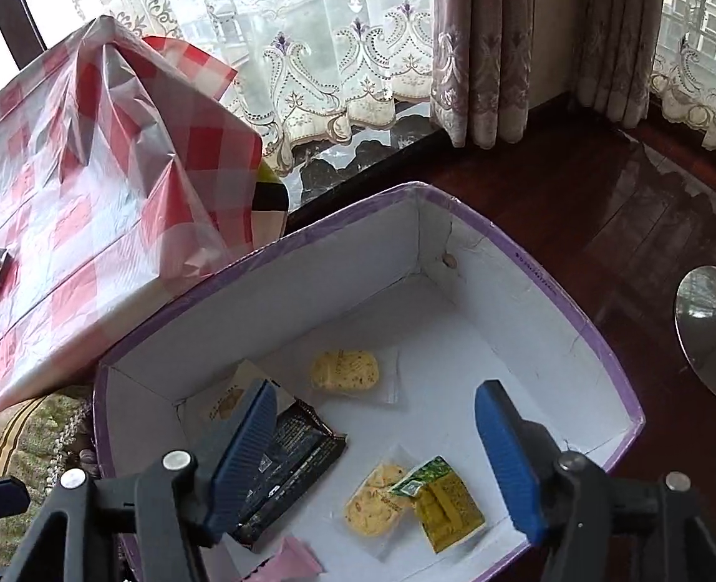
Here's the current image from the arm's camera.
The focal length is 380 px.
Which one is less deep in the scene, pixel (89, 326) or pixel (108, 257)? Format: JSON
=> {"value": "pixel (89, 326)"}
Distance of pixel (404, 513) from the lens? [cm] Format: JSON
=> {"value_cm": 25.5}
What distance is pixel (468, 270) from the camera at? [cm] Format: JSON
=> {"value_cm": 31.4}
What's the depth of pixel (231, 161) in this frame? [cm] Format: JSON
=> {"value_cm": 48.2}
